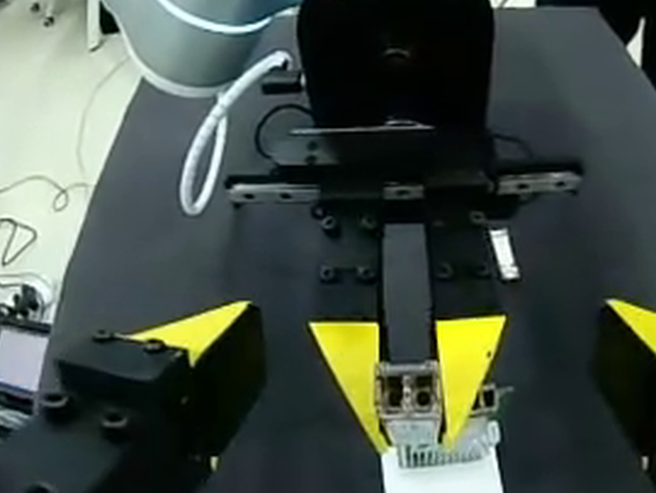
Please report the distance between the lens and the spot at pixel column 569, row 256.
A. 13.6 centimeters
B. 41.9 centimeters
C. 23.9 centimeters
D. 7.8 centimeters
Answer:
B.
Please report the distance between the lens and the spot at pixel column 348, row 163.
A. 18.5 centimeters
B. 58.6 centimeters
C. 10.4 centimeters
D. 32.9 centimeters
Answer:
A.
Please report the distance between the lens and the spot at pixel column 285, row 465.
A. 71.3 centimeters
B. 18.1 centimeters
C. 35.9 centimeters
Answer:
C.
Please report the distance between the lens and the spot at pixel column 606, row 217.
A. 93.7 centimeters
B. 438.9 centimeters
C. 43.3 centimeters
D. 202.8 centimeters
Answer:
C.
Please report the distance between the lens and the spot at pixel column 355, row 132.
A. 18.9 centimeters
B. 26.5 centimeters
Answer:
A.
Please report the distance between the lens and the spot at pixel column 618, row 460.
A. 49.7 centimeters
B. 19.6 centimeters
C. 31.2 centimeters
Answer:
C.
